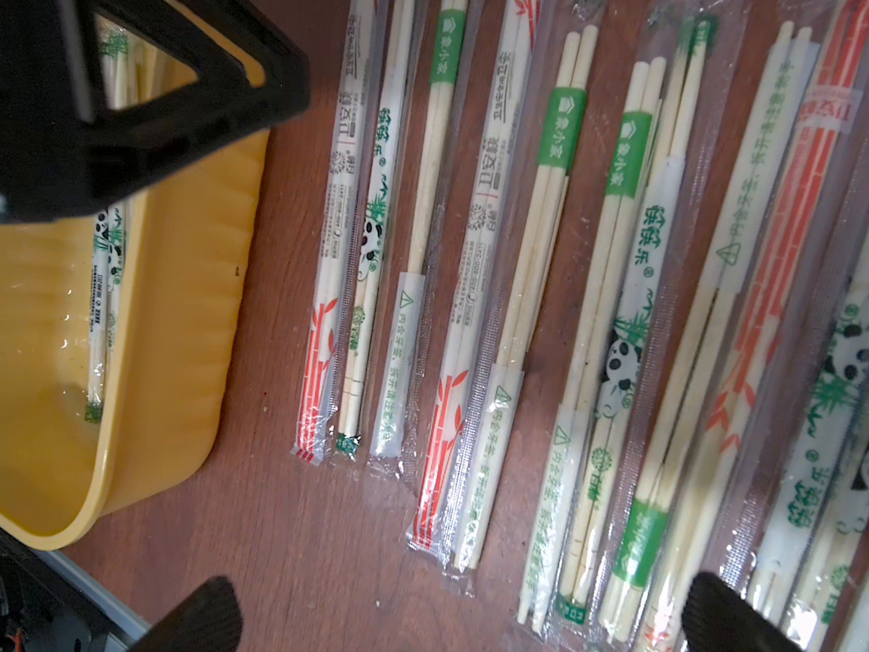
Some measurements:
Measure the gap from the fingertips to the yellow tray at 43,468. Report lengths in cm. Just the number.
27.2

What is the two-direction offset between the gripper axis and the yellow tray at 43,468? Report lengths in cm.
left by 22.9, down by 7.4

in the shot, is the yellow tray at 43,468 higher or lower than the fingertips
higher

